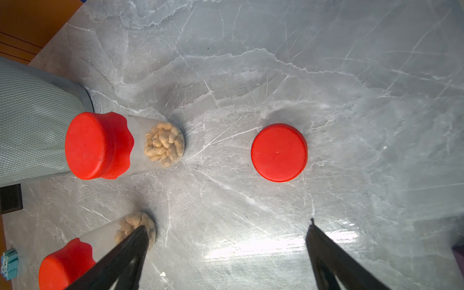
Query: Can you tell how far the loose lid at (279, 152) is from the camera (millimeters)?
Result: Somewhere near 194 mm.
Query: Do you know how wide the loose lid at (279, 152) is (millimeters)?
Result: My estimate is 66 mm.
